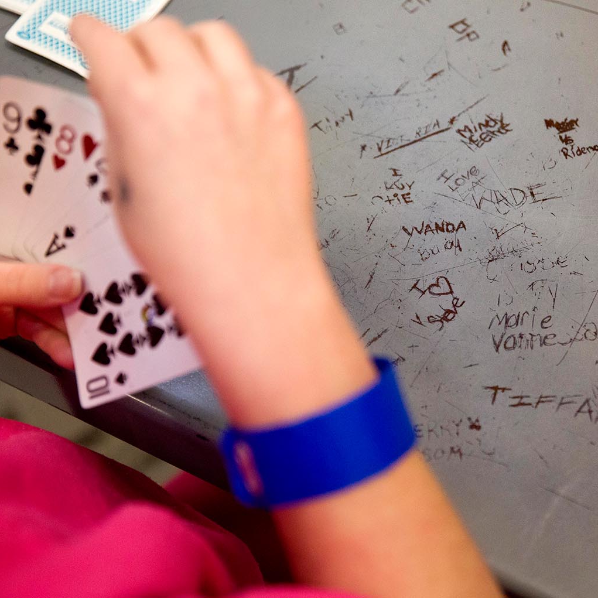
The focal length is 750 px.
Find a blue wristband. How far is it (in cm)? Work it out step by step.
Location: (320, 448)
Edges: (231, 483), (406, 414)
Size in pixels = sqrt((406 - 231)^2 + (483 - 414)^2) = 188 px
Physical size: about 6.5 cm
Distance from the camera = focal length * physical size / size in pixels = 750 * 6.5 / 188 = 25.9 cm
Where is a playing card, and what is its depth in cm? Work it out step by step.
Location: (21, 152)
Edges: (6, 254), (32, 82)
Size in pixels = sqrt((32 - 6)^2 + (254 - 82)^2) = 174 px
Physical size: about 7.3 cm
Distance from the camera = focal length * physical size / size in pixels = 750 * 7.3 / 174 = 31.5 cm
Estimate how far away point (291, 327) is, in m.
0.26
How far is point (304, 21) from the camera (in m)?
0.46
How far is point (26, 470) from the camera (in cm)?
34.1
